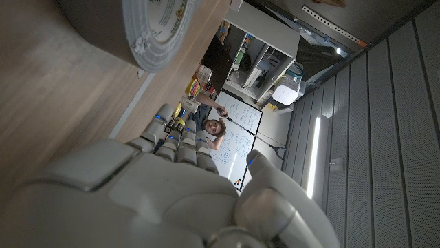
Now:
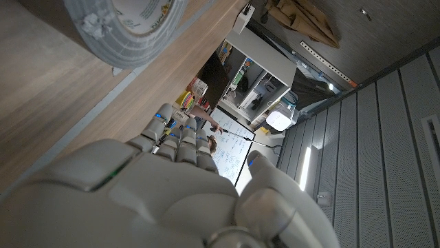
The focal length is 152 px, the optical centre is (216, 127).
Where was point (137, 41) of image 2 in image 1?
[163, 48]
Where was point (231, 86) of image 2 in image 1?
[233, 66]
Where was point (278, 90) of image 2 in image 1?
[282, 63]
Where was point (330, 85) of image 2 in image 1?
[337, 49]
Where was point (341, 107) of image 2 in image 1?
[350, 71]
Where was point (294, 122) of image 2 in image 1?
[302, 94]
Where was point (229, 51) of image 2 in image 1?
[227, 29]
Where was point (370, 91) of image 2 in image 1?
[382, 49]
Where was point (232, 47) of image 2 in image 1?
[230, 25]
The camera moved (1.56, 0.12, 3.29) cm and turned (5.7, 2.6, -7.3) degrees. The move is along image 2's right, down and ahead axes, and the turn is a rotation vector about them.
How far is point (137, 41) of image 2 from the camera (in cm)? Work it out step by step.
Same point in image 1: (163, 48)
Lens distortion: small, but non-square pixels can throw off triangulation
Depth by eye ≈ 13.8 cm
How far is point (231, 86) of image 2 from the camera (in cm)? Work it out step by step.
Same point in image 1: (233, 66)
Lens distortion: small, but non-square pixels can throw off triangulation
Depth by eye ≈ 216.9 cm
